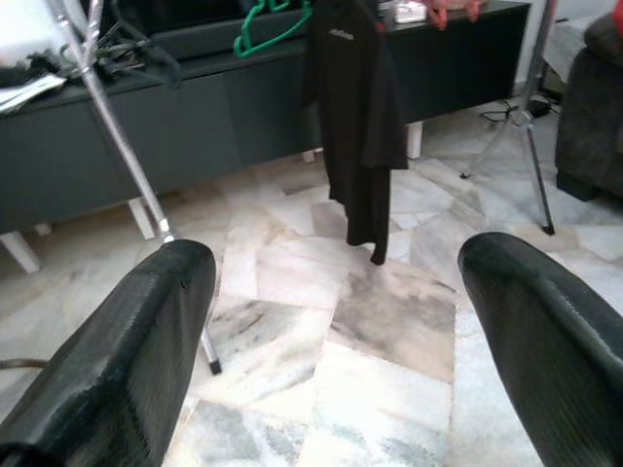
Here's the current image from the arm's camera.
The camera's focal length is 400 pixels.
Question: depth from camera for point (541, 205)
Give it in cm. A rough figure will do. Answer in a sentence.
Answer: Seen from the camera, point (541, 205) lies at a depth of 122 cm.

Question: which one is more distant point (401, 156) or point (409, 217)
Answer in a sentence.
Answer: Between point (401, 156) and point (409, 217), the one lying at greater depth is point (409, 217).

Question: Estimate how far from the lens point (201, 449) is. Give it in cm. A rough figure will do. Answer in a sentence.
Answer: From the lens, point (201, 449) is about 83 cm away.

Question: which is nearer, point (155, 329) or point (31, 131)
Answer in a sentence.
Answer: Of point (155, 329) and point (31, 131), the one in front from the camera's view is point (155, 329).

